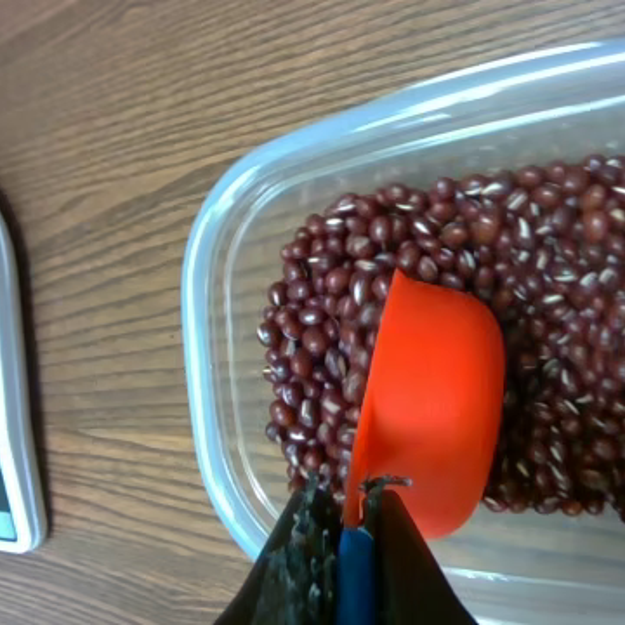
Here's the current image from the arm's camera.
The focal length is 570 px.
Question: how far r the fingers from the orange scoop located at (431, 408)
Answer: About 2.9 centimetres straight-line.

